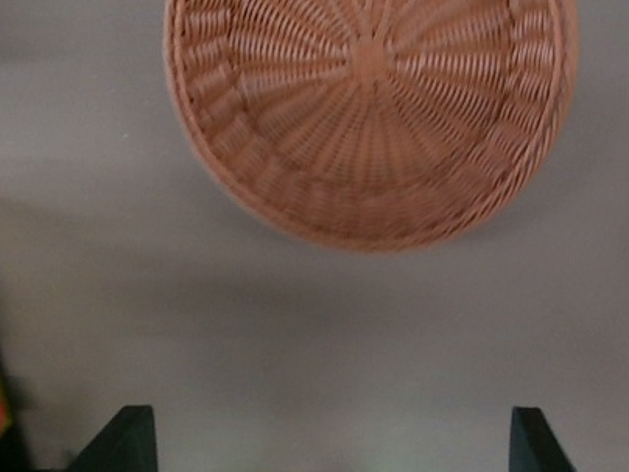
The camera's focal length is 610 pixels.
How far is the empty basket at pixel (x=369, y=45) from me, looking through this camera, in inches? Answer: 18.1 in
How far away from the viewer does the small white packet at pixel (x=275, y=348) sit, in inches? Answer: I don't see the small white packet anywhere in the frame.
